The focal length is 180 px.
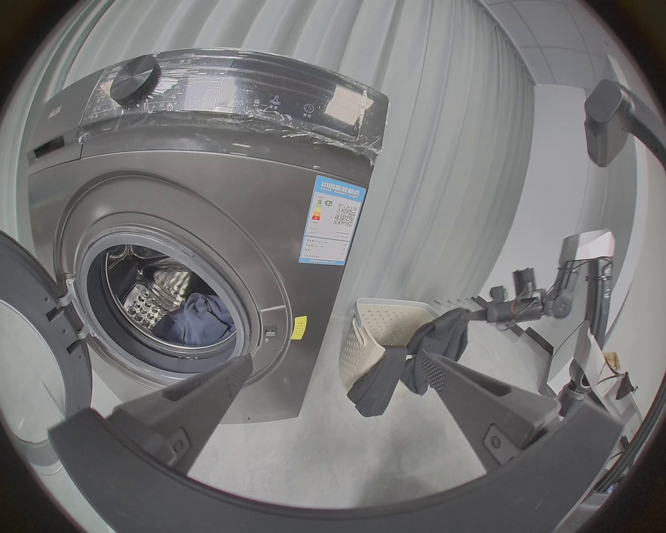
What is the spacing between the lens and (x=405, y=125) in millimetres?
689

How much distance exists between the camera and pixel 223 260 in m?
0.21

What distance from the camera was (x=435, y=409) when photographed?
1.962ft

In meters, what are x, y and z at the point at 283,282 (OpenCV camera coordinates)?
(-0.065, 0.023, 0.242)

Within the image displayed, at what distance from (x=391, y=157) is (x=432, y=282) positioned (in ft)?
3.20

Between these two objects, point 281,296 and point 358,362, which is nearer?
point 281,296

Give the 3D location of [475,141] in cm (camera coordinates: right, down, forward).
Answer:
(94.8, -81.5, 84.1)

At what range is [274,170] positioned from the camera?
0.565ft

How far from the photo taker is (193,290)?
1.612 feet

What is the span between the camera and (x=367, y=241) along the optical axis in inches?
34.76

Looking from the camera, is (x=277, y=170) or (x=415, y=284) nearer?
(x=277, y=170)

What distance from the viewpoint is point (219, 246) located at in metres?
0.20

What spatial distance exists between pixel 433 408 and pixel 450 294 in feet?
3.84

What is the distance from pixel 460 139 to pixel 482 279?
1579 millimetres

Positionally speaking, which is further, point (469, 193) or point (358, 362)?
point (469, 193)

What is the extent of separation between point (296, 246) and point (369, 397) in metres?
0.50

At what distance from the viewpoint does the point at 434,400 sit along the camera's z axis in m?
0.64
